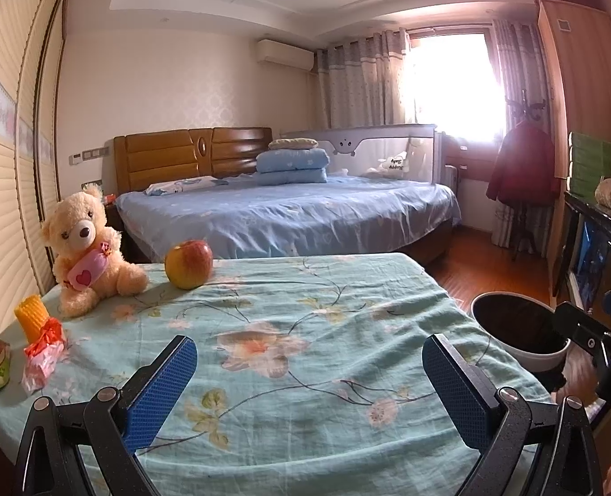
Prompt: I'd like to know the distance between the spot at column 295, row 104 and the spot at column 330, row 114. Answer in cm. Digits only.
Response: 47.7

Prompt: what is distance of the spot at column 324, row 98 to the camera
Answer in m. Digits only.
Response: 3.170

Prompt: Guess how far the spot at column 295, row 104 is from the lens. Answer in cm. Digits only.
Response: 320.8

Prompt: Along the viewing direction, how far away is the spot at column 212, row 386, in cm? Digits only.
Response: 24.3

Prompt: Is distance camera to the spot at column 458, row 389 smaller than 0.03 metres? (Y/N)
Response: N

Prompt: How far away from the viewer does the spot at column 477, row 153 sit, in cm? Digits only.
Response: 217.3

